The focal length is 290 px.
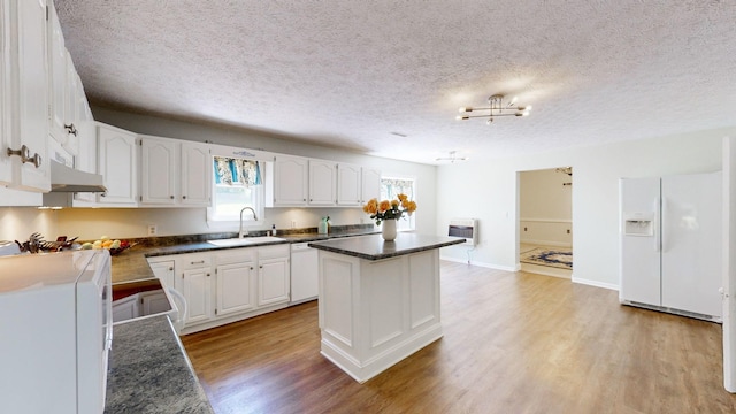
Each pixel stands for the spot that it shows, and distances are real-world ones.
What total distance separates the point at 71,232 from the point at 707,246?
6.79 m

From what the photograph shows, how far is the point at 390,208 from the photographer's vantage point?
112 inches

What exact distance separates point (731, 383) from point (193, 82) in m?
4.67

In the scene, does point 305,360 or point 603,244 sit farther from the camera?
point 603,244

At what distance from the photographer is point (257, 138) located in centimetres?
404

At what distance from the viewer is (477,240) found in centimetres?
623

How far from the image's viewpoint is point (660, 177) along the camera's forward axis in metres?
3.60

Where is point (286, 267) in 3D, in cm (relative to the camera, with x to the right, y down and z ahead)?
(-105, 78, 369)

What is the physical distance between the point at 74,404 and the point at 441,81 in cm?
255

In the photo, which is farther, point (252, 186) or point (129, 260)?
point (252, 186)

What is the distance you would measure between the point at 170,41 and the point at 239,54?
396 mm

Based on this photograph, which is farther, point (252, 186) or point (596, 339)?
point (252, 186)

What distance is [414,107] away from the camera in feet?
9.66

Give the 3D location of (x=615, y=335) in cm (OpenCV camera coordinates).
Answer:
(258, 133, 296)

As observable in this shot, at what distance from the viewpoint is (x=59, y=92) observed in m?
1.23

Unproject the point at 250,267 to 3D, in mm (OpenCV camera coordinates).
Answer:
(-1388, 711, 3357)

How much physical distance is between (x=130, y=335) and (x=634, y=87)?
12.4ft

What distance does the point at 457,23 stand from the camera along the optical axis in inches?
63.4

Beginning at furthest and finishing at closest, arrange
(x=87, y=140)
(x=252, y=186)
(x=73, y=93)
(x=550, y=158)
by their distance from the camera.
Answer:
(x=550, y=158) → (x=252, y=186) → (x=87, y=140) → (x=73, y=93)

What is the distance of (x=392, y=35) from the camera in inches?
67.6

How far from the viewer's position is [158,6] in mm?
1474

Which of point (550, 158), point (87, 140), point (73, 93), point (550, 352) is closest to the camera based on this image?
point (73, 93)

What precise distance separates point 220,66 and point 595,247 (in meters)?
5.71
